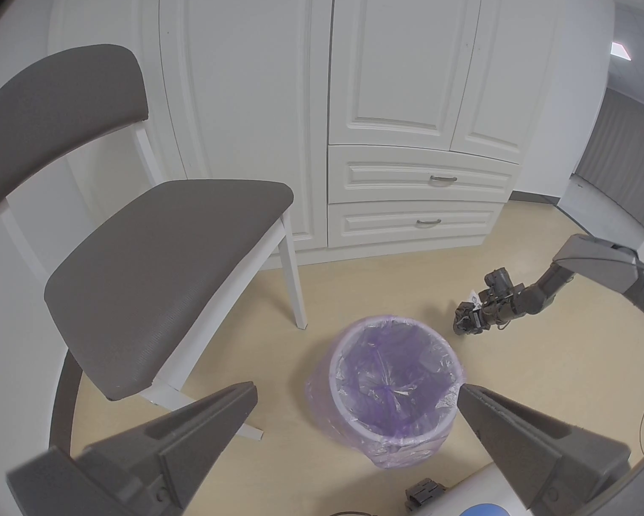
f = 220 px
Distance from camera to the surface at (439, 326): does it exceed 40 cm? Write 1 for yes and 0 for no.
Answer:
1
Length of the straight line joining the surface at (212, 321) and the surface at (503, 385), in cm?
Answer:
75.3
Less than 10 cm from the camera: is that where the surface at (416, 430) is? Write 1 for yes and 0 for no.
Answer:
0
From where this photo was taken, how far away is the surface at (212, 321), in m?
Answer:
0.260
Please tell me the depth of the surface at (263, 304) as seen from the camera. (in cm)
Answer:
73.5
